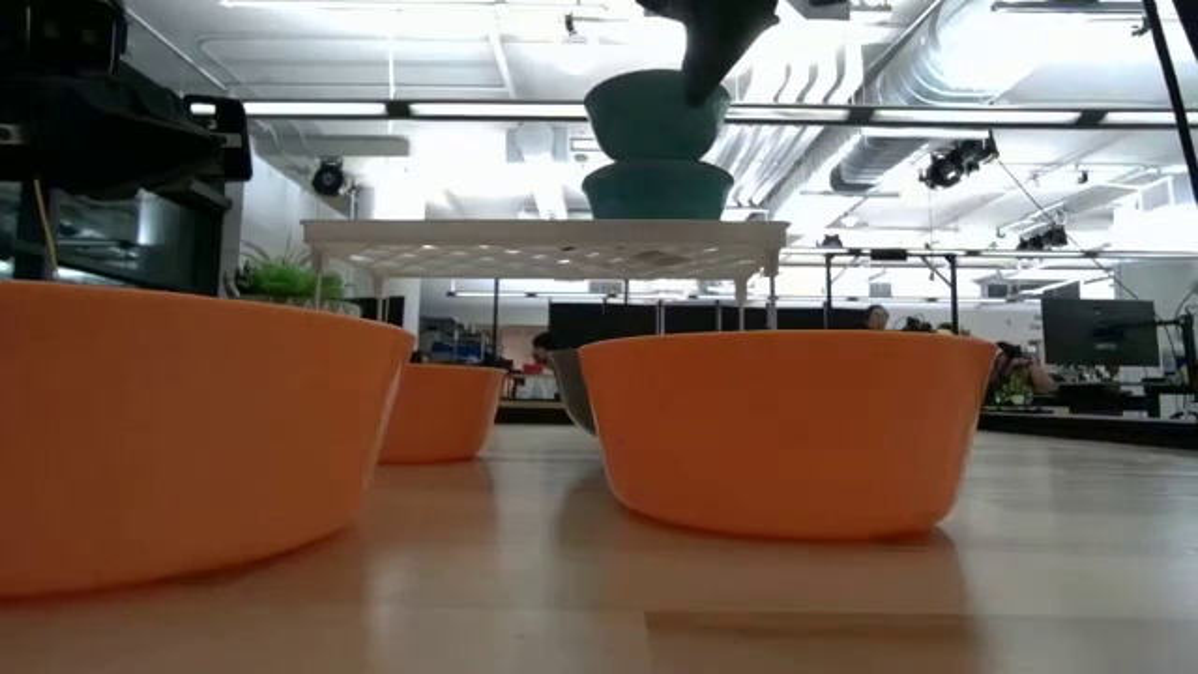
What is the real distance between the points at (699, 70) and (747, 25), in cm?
4.5
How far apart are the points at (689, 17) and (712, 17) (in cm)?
2.8
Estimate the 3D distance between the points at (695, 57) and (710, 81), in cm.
2.0
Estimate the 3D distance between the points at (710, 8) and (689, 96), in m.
0.058
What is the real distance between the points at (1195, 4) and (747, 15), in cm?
28.4
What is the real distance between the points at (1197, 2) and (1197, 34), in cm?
1.9
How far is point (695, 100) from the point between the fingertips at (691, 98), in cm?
0.4
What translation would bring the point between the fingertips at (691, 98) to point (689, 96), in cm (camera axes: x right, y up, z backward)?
-0.2, -0.1, 0.6
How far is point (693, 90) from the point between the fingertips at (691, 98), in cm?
0.8
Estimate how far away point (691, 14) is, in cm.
44.3
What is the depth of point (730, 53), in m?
0.440
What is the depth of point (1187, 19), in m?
0.402
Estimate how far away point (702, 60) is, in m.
0.436
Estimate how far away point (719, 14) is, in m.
0.419
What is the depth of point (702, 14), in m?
0.444
